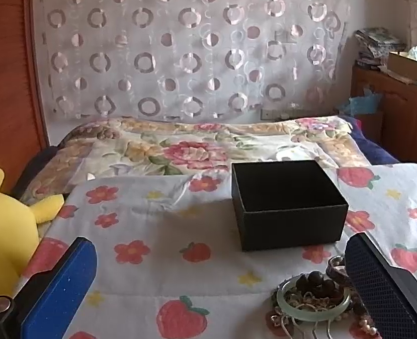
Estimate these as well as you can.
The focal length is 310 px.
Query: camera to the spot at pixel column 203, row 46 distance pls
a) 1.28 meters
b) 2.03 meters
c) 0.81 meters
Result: b
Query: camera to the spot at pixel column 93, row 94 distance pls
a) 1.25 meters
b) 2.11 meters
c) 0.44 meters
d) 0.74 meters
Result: b
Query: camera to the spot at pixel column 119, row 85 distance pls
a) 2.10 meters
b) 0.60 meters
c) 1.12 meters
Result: a
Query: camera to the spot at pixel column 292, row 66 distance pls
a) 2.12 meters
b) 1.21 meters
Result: a
